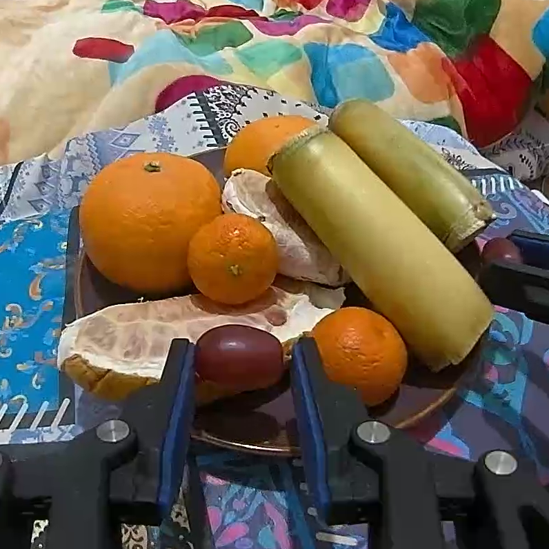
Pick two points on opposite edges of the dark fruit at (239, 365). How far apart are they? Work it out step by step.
True size ~ 2.0 cm
Endpoints: (239, 325), (239, 391)
Size in the image = 391 - 325 = 66 px
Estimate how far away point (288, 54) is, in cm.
49.8
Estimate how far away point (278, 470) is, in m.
0.140
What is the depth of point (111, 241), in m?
0.163
